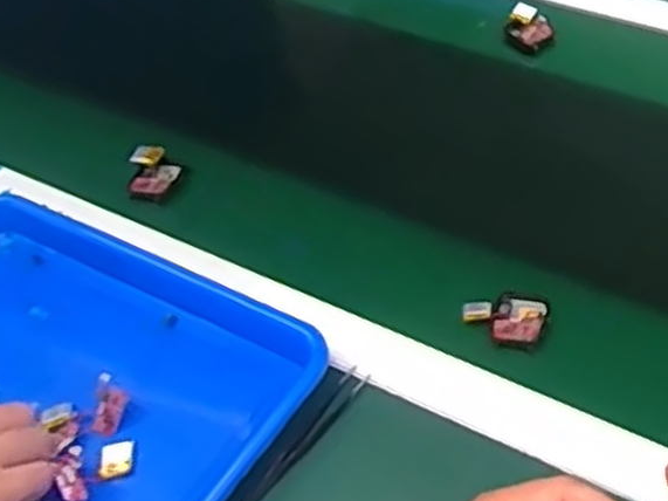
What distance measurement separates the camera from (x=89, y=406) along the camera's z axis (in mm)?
604

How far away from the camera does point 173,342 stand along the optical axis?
633 millimetres

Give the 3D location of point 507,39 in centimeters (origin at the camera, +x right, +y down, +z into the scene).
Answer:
(16.1, -19.6, 80.9)

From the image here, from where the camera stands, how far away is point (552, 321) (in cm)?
58.3

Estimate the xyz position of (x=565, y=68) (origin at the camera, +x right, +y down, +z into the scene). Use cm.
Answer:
(21.0, -16.6, 78.1)

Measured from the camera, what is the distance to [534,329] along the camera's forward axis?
57.5cm

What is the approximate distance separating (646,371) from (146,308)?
1.121 feet

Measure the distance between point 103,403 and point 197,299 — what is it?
89 mm

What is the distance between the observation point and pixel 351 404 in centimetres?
58.0

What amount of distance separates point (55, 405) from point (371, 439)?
202mm

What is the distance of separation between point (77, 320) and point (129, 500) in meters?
0.147

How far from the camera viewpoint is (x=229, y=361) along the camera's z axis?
610mm

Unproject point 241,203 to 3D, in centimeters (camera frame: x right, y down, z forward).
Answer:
(-6.7, -3.7, 72.9)

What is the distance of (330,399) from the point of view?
0.576m

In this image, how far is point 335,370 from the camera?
0.584m

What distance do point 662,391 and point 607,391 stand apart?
3.5 cm

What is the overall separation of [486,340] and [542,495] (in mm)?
172

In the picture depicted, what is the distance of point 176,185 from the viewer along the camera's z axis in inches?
29.73
